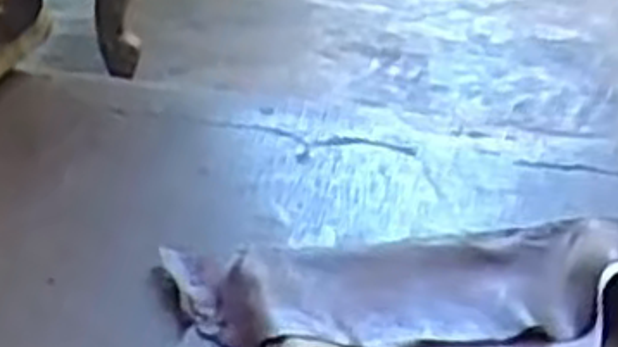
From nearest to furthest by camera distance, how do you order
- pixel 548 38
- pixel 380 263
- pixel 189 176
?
pixel 380 263
pixel 189 176
pixel 548 38

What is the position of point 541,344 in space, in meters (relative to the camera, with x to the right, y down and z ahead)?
(0.191, 0.141, 0.998)

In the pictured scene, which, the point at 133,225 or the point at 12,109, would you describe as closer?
the point at 133,225

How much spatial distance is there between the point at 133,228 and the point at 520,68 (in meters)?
0.99

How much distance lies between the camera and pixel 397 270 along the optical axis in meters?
1.06

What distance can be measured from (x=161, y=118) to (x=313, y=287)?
40.3 cm

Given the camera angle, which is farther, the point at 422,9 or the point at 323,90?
the point at 422,9

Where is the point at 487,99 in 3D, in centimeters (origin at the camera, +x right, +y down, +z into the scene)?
(26.8, -11.2, 181.5)

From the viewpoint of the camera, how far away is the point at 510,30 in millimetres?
2112

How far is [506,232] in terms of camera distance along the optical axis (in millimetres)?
1142

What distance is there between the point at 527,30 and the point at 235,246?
1.14 m

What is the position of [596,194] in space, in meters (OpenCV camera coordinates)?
(0.286, 0.021, 1.211)

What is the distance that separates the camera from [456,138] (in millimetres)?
1370

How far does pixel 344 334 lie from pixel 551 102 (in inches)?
37.21

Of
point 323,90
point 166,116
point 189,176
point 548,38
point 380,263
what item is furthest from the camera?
point 548,38

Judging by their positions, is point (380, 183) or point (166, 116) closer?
point (380, 183)

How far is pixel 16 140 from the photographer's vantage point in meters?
1.30

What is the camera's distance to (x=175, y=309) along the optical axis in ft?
3.36

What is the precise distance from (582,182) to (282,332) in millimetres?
432

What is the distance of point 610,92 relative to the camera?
1842mm

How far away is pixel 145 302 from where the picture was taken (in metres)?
1.04

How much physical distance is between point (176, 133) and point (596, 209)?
0.46 metres

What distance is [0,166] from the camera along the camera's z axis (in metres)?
1.23
